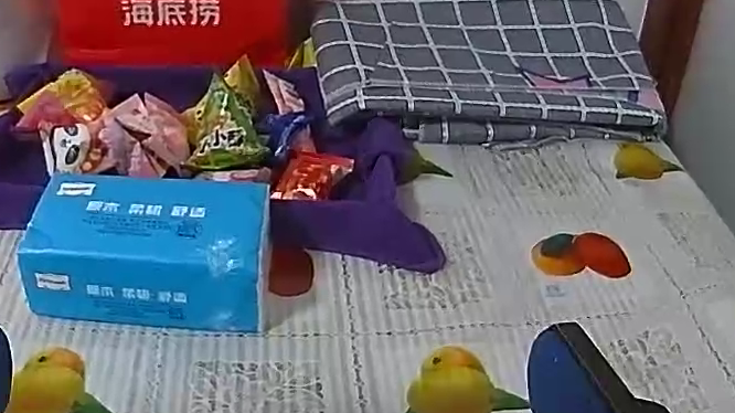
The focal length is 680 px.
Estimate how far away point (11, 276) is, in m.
0.456
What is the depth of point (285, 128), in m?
0.551
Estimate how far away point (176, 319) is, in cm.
41.5
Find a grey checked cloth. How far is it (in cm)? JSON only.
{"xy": [468, 48], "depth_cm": 64.7}
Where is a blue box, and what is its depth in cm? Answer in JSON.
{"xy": [113, 252], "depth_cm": 39.7}
